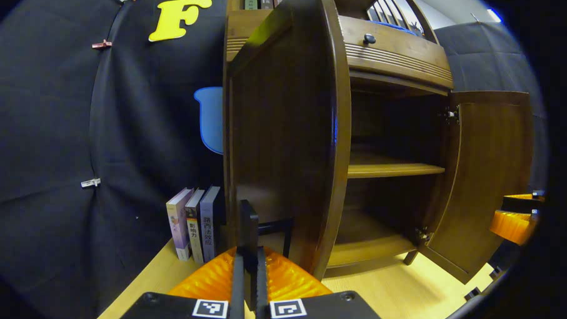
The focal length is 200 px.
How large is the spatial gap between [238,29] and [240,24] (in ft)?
0.048

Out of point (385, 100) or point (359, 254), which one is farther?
point (385, 100)

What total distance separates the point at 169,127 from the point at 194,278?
2.659 feet

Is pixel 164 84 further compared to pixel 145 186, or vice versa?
pixel 145 186

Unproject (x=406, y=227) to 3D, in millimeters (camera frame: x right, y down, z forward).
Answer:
(446, 268, 577)

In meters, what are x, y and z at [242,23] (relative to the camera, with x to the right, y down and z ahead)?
(-0.068, -0.308, 0.306)

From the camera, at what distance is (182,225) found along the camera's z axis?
0.522 m

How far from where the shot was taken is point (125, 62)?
0.585 meters

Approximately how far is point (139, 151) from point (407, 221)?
1118 mm

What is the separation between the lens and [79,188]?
0.477 metres

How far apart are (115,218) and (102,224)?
0.085m

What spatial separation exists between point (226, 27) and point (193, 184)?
28.38 inches

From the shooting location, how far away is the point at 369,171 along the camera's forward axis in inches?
16.03

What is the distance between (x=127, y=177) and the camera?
71.1 cm

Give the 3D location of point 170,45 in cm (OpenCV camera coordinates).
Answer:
(-46.9, -57.3, 64.1)

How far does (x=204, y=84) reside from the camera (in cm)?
71.9

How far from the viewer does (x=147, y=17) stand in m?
0.557

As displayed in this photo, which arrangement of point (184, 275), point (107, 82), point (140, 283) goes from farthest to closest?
point (107, 82) > point (184, 275) > point (140, 283)

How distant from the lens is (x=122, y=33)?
1.753 feet

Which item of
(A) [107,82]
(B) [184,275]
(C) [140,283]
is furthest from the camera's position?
(A) [107,82]

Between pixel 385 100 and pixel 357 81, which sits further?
pixel 385 100

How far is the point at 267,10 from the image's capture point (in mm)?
309

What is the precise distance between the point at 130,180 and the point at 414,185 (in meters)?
1.155
